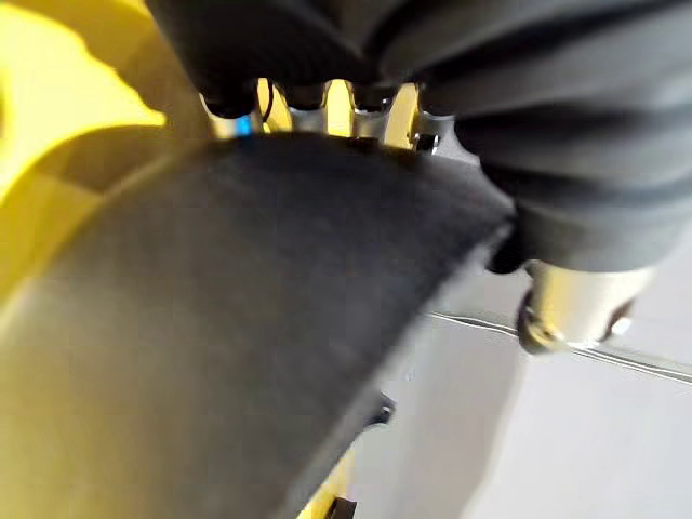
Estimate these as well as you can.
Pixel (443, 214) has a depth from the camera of 6.8 cm.
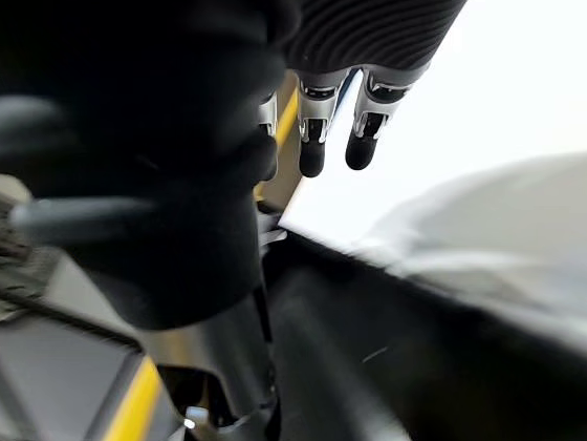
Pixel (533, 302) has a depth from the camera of 8.7 cm.
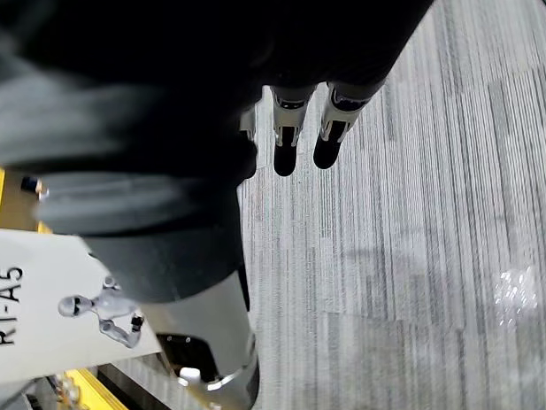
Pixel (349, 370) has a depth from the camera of 56.9 cm.
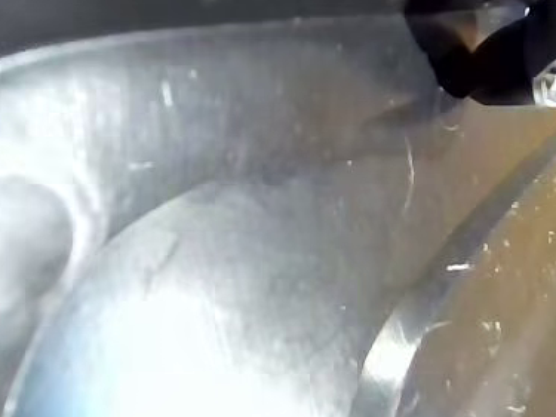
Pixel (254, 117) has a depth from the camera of 7.4 cm.
